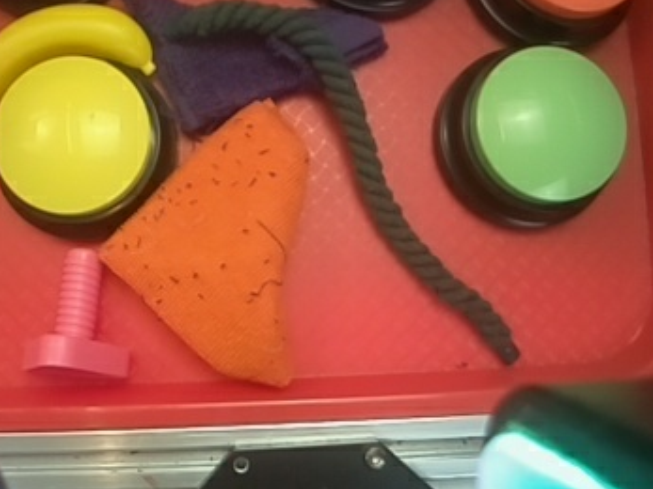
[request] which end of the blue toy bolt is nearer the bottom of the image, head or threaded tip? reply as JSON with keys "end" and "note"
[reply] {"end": "head", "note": "the bolt is pink, not blue"}
[request] Estimate depth: the green button located at (546,123).
[reply] 28.1 centimetres
[request] Compute the depth of the yellow button located at (76,134) in camera coordinates.
[reply] 25.9 centimetres
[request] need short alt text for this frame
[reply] Assorted objects in a red tray
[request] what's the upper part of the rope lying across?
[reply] a dark purple cloth
